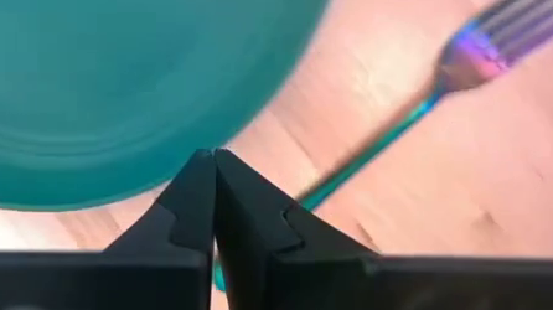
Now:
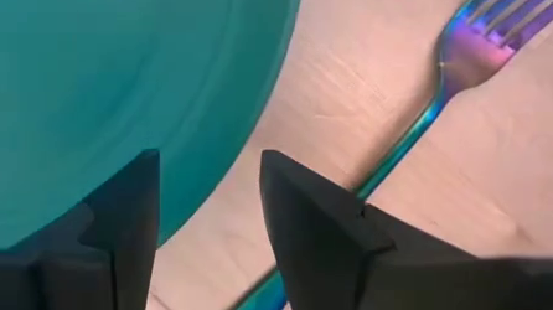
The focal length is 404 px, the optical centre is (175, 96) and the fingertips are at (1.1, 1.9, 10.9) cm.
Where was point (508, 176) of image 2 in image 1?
[484, 170]
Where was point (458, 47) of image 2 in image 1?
[458, 56]
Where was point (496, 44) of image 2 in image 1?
[491, 58]
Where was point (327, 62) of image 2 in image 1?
[346, 53]
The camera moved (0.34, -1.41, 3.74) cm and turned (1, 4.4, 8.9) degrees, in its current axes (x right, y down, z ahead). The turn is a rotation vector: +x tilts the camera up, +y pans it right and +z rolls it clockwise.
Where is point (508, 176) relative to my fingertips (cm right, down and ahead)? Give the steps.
Match in image 1: (484, 170)
Lens distortion: small
Without the rotation = (484, 170) rotated by (-1, -4.4, -8.9) degrees = (446, 129)
Parallax in x = 446 − 508 = -62 px
Pixels from centre = 446 − 175 = 271 px
Depth = (focal length × move right − pixels from centre × move ahead) ÷ parallax = (404 × 0.34 − 271 × 3.74) ÷ (-62) = (137.36 − 1013.54) ÷ (-62) = -876.18 ÷ (-62) = 14.1 cm
Right of the camera ≈ 11.8 cm
Down from the camera ≈ 2.9 cm
Offset = (right, down, depth) − fingertips = (11.8, 2.9, 14.1) − (1.1, 1.9, 10.9) = (10.7, 1.0, 3.2) cm
Would closing now pinch that exact spot? no
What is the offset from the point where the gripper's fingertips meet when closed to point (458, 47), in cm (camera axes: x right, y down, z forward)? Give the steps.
Match in image 1: (458, 56)
Lens distortion: small
Without the rotation = (458, 56) rotated by (-1, -4.4, -8.9) degrees = (405, 26)
Parallax in x = 405 − 458 = -53 px
Pixels from centre = 405 − 175 = 230 px
Depth = (focal length × move right − pixels from centre × move ahead) ÷ parallax = (404 × 0.34 − 230 × 3.74) ÷ (-53) = (137.36 − 860.2) ÷ (-53) = -722.84 ÷ (-53) = 13.6 cm
Right of the camera = (x − centre x) × depth ÷ focal length = (458 − 175) × 13.6 ÷ 404 = 9.5 cm
Down from the camera = (y − centre y) × depth ÷ focal length = (47 − 96) × 13.6 ÷ 404 = -1.6 cm
Offset = (right, down, depth) − fingertips = (9.5, -1.6, 13.6) − (1.1, 1.9, 10.9) = (8.4, -3.5, 2.7) cm
Would closing now pinch that exact spot? no
